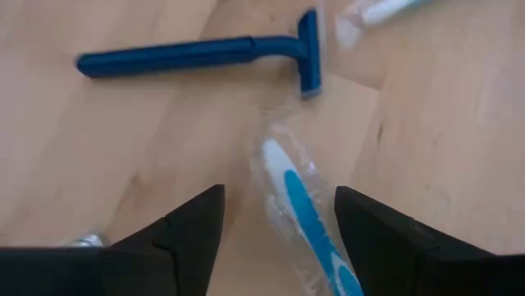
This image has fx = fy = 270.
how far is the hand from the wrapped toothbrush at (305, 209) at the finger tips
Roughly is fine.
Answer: 0.01 m.
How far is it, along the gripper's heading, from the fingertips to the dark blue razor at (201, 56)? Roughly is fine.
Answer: 0.03 m.
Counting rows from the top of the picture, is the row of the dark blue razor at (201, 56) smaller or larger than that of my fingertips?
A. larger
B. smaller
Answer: B
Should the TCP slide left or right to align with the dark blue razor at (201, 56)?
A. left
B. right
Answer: A
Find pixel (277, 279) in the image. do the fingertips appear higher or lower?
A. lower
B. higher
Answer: B
